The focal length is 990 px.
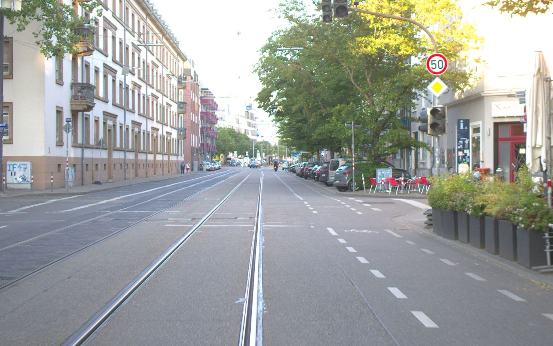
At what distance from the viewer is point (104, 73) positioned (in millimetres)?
61860

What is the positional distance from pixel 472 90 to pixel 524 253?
37512mm

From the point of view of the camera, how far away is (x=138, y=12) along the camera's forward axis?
78767mm

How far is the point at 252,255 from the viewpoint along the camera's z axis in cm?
1436

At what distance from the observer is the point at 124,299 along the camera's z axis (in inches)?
399

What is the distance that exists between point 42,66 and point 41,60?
30cm

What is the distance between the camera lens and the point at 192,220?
22180 millimetres

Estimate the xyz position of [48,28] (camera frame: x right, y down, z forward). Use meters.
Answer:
(-11.13, -6.89, 48.60)

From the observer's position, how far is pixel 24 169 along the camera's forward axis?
48.3 metres

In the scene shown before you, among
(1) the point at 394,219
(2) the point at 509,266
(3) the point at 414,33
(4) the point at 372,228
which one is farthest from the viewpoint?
(3) the point at 414,33

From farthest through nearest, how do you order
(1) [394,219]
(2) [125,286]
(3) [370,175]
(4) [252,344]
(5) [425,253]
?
(3) [370,175], (1) [394,219], (5) [425,253], (2) [125,286], (4) [252,344]

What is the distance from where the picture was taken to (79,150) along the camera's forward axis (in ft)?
157

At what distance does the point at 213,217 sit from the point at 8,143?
28.0 meters

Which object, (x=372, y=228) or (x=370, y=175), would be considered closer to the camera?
(x=372, y=228)

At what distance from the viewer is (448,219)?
71.9 ft

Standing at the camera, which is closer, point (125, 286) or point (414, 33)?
point (125, 286)

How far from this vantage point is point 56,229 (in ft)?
64.8

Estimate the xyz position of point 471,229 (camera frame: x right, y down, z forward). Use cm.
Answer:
(390, 118, 1953)

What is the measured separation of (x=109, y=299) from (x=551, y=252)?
23.4 feet

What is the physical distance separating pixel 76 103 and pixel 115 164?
13.8 m

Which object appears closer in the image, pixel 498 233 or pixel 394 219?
pixel 498 233

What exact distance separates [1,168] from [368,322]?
4250 cm

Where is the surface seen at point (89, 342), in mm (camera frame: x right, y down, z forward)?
(-1452, 1342, 7733)
